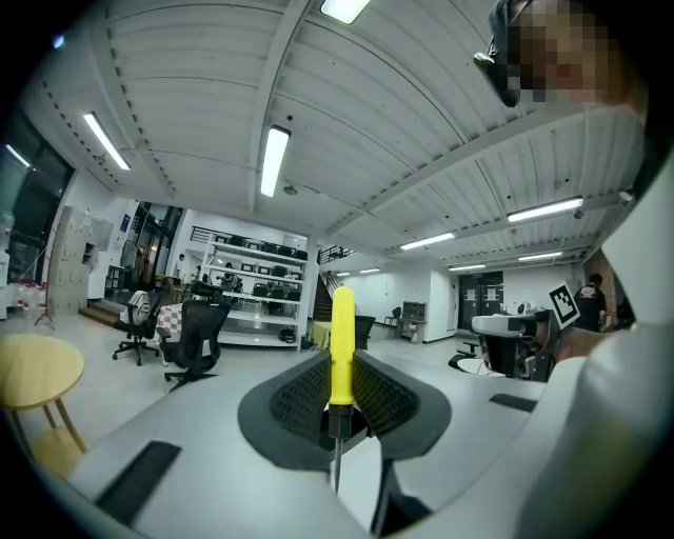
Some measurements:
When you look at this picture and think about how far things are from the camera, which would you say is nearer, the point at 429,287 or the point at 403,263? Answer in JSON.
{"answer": "point at 429,287"}
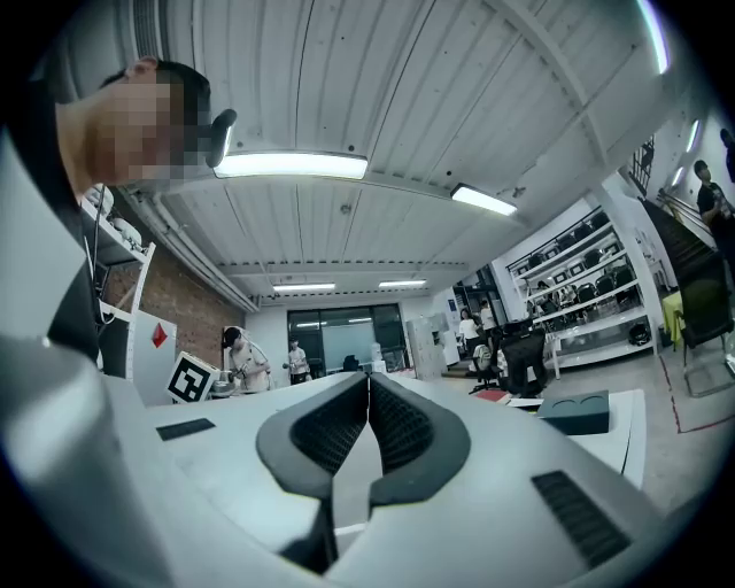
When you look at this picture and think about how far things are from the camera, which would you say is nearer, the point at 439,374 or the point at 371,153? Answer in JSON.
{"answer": "point at 371,153"}
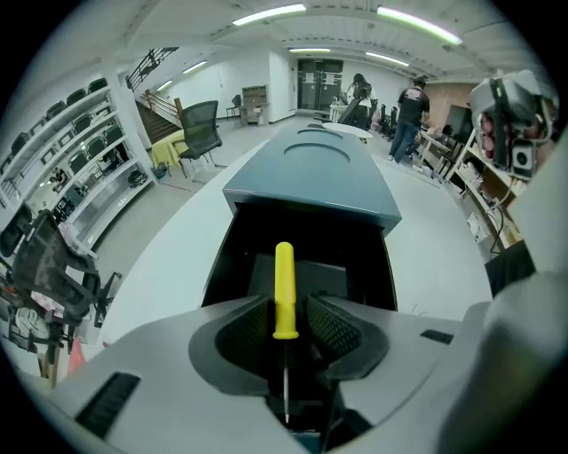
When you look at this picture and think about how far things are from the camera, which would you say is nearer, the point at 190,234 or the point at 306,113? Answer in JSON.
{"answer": "point at 190,234"}
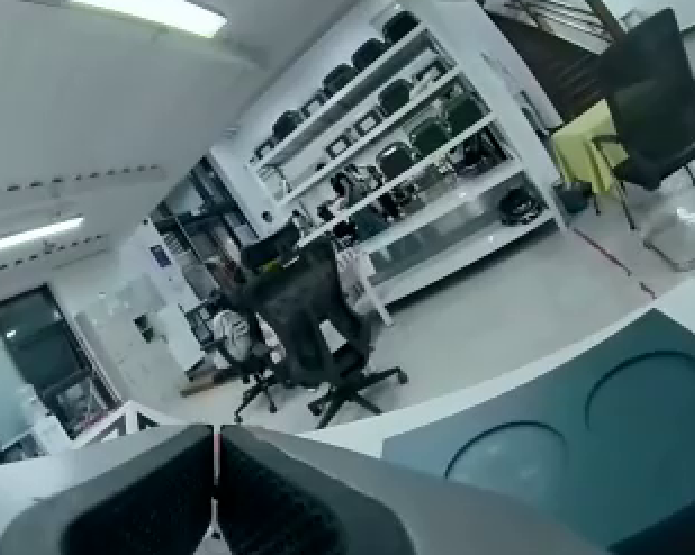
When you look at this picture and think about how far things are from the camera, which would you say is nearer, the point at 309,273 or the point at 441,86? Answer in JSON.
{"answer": "point at 309,273"}
